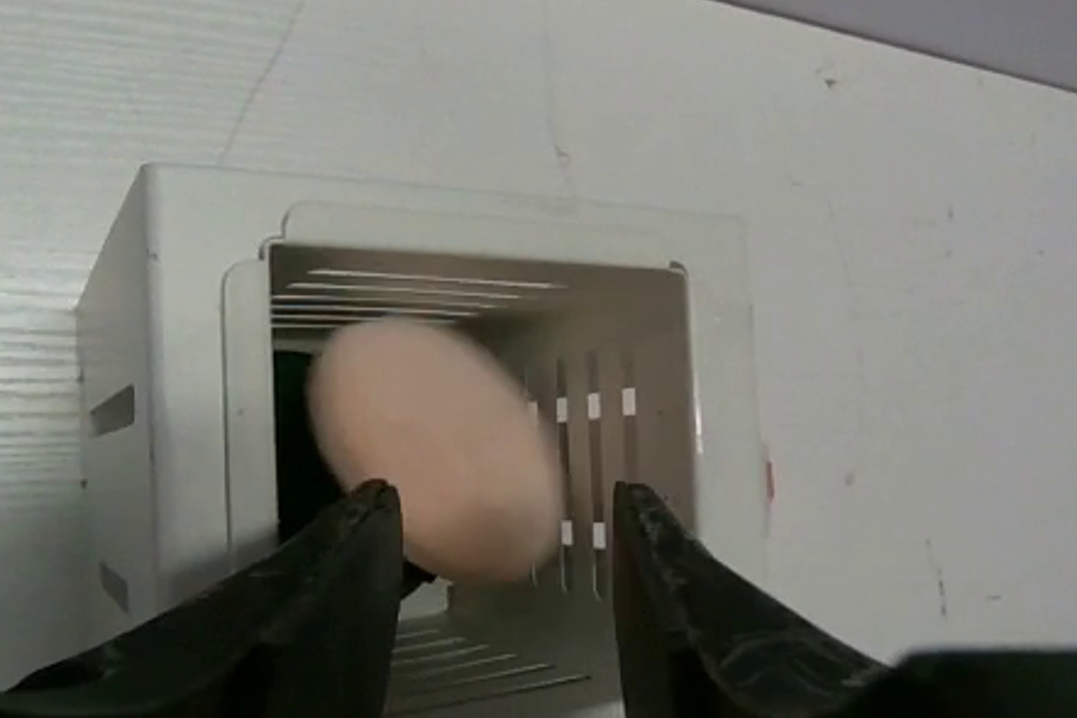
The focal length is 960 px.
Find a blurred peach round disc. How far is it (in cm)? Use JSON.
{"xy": [431, 440], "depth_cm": 19.0}
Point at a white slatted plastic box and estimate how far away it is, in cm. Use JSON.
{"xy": [167, 362], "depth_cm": 13.0}
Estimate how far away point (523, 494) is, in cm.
19.6
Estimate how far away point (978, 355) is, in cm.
40.9
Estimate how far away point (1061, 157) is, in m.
0.45
